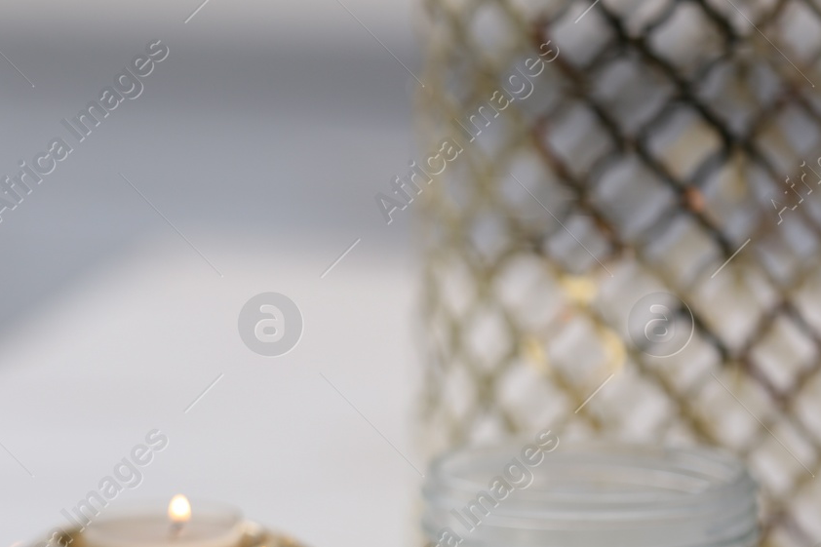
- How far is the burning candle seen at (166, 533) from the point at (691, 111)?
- About 18.2 cm.
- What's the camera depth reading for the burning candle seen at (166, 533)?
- About 65.0 cm.
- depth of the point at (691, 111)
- About 68.9 cm.
